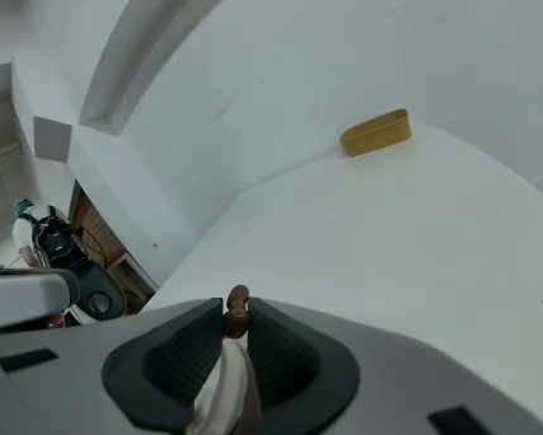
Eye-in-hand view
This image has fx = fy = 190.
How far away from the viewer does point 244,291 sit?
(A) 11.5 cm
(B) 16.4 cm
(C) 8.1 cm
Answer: (A)
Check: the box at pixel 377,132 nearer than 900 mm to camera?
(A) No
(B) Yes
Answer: (B)
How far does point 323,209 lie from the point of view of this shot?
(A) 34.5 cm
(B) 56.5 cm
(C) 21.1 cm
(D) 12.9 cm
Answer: (A)
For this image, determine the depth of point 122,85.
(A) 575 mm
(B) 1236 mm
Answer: (A)
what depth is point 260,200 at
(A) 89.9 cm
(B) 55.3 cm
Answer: (B)
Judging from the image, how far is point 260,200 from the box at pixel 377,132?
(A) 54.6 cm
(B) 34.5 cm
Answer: (B)
